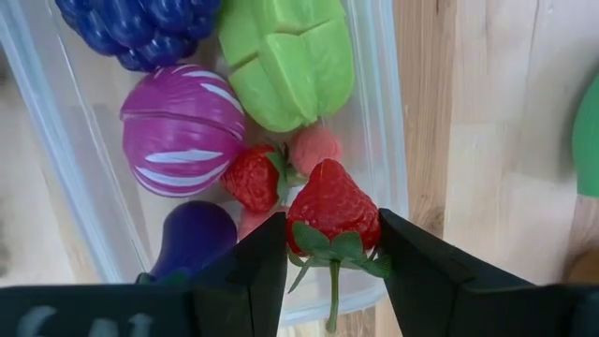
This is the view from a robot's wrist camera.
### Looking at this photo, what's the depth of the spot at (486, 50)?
160 mm.

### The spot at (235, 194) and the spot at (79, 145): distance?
88 mm.

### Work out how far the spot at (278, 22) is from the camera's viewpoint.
103 mm.

